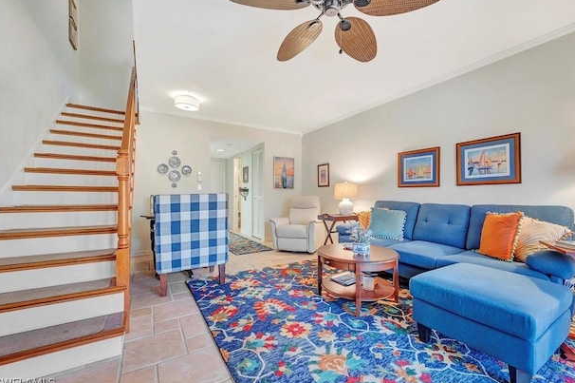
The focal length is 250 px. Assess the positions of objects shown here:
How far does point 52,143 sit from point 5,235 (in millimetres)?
1412

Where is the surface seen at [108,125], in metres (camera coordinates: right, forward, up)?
(-2.58, 3.73, 0.95)

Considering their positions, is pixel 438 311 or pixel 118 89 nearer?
pixel 438 311

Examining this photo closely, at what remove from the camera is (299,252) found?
4.36m

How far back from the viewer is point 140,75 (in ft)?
10.4

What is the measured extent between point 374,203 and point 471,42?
2327 millimetres

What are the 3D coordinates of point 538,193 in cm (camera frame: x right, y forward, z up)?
(241, 235, -2)

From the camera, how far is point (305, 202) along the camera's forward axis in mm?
4879

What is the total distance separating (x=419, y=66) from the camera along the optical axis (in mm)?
2812

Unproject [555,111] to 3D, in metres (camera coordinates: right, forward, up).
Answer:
(2.47, 2.26, 0.73)

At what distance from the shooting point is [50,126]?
312 cm

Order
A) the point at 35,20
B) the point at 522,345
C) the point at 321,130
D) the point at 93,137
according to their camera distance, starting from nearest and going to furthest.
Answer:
the point at 522,345 < the point at 35,20 < the point at 93,137 < the point at 321,130

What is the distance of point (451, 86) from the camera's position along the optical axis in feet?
10.00

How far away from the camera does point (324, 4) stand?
4.99 ft

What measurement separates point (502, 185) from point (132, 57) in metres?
6.21

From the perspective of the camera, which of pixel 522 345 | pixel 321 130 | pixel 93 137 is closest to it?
pixel 522 345

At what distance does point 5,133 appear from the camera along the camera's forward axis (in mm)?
2174

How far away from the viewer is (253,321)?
2.03 metres

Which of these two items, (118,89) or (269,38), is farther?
(118,89)

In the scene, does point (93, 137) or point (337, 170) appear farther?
point (337, 170)

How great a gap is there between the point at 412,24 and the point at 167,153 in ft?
13.2

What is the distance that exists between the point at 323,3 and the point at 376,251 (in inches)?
80.1

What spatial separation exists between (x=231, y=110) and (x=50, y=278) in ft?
11.0
